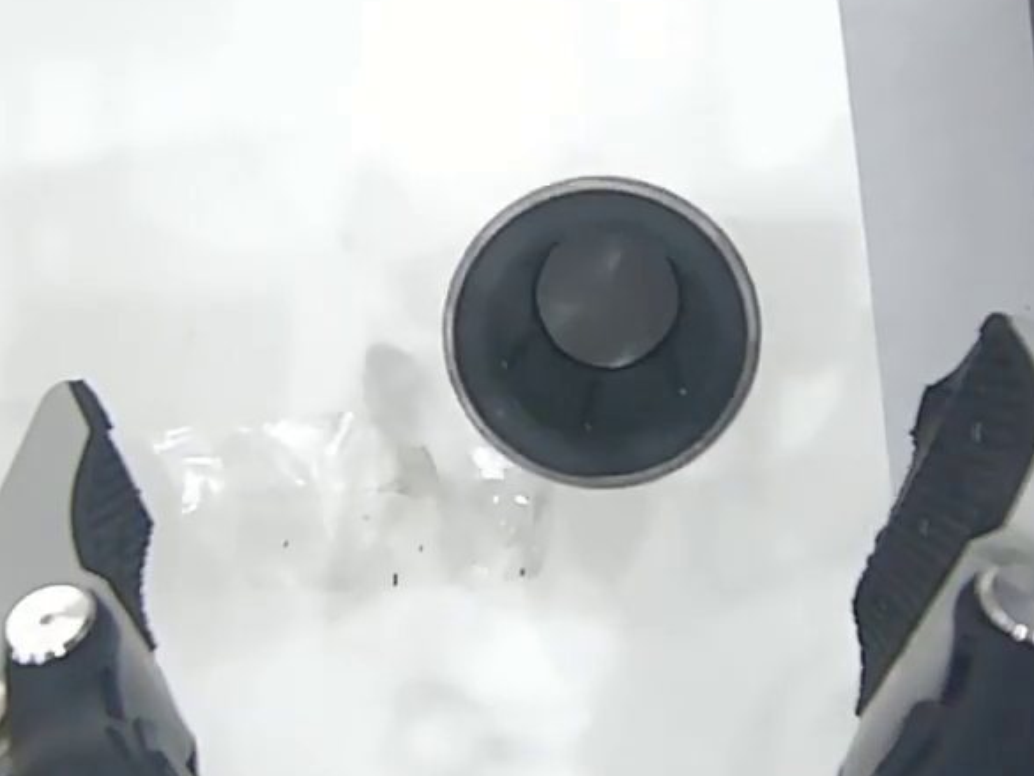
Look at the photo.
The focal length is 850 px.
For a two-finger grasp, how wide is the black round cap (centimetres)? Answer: Around 4.9 centimeters
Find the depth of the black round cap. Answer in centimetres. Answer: Around 15.0 centimeters
